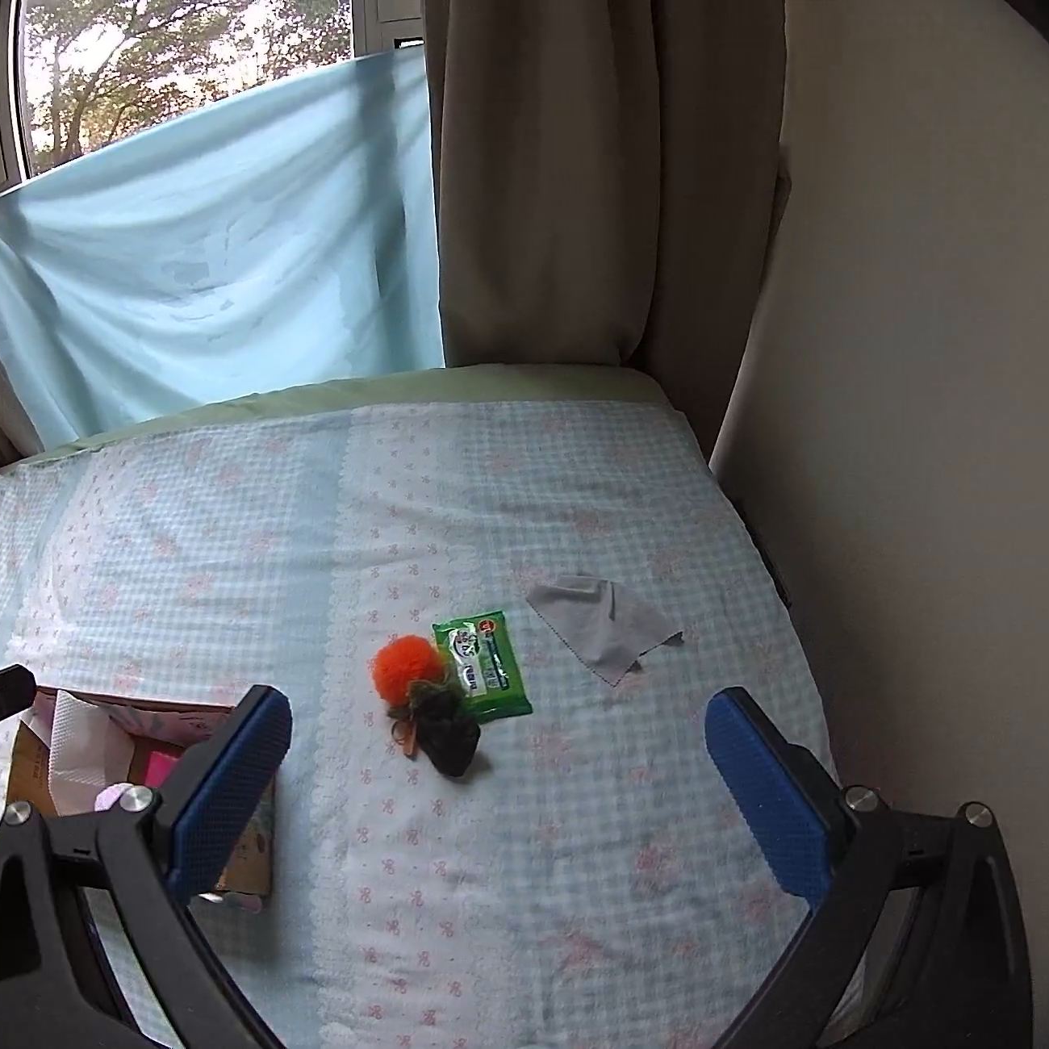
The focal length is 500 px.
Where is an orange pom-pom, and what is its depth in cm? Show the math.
Position in the image: (410, 657)
Opposite edges: (375, 687), (435, 648)
Size in the image = √((435 − 375)² + (687 − 648)²) = 72 px
Actual size ≈ 7.0 cm
Depth = focal length × actual size ÷ size in the image = 500 × 7.0 ÷ 72 = 48.6 cm
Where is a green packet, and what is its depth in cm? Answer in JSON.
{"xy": [477, 642], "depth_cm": 51.5}
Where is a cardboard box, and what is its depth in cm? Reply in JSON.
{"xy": [159, 726], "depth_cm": 40.2}
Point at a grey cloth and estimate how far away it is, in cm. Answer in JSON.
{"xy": [603, 620], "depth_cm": 53.3}
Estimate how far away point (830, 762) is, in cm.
40.2
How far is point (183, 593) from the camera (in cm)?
57.2
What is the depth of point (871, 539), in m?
0.537
